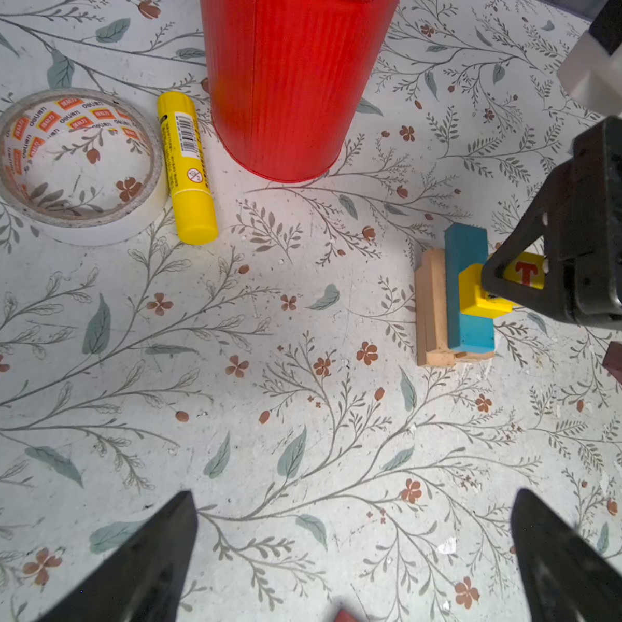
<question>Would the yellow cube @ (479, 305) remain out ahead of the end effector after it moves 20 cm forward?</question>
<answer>No</answer>
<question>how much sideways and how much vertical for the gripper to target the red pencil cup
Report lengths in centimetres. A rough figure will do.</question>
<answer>3 cm to the left and 12 cm up</answer>
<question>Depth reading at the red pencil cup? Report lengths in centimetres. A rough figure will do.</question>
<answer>Around 18 cm</answer>
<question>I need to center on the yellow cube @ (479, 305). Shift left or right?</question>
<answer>Right</answer>
